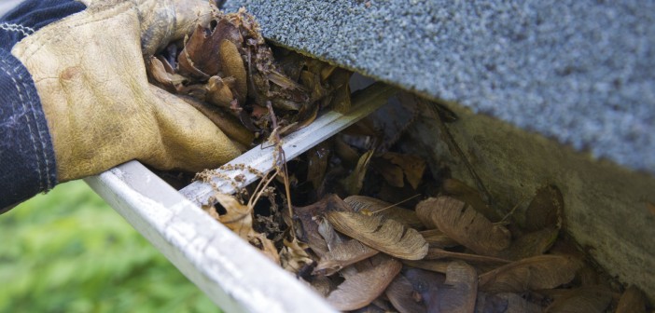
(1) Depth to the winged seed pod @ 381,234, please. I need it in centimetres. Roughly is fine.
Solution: About 40 centimetres.
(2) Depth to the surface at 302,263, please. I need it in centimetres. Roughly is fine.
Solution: About 37 centimetres.
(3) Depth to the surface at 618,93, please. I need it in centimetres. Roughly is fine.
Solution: About 28 centimetres.
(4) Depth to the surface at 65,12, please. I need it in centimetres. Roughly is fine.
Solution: About 39 centimetres.
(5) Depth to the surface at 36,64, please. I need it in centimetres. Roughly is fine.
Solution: About 37 centimetres.
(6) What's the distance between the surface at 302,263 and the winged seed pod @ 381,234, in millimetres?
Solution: About 45 millimetres.
